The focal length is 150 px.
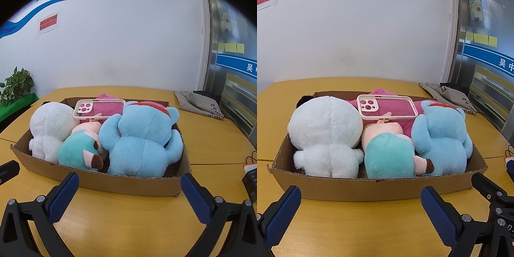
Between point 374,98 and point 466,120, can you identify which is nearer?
point 374,98

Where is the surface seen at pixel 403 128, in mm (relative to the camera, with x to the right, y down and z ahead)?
(45, 1, 362)

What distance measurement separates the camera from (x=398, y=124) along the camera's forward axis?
12.88 inches

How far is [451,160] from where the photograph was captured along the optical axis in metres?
0.269

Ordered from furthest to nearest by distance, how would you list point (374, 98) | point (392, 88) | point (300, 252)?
point (392, 88) → point (374, 98) → point (300, 252)

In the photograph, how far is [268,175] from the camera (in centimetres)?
24.3

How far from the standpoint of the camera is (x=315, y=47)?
0.778 meters

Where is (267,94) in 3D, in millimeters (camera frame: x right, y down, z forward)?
(-684, -232, 636)

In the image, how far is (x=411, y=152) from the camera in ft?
0.804

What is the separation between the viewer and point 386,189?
0.732ft

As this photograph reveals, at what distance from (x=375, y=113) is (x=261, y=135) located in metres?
0.379

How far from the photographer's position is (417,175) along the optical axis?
24.0 cm

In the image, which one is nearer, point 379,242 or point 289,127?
point 379,242

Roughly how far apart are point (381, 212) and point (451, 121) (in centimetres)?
23.3

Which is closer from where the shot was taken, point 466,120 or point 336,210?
point 336,210

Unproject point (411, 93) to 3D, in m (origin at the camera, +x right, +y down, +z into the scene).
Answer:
(0.161, -0.208, 0.839)

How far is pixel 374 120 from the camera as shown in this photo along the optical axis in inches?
13.60

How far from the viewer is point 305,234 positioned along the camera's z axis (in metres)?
0.166

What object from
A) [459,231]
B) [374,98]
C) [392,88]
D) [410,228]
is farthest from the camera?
[392,88]

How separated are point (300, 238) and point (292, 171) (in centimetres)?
14.5

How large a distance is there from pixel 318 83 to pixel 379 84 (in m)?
0.380

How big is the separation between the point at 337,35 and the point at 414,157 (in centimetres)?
91.7

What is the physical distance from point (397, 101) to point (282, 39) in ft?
3.094
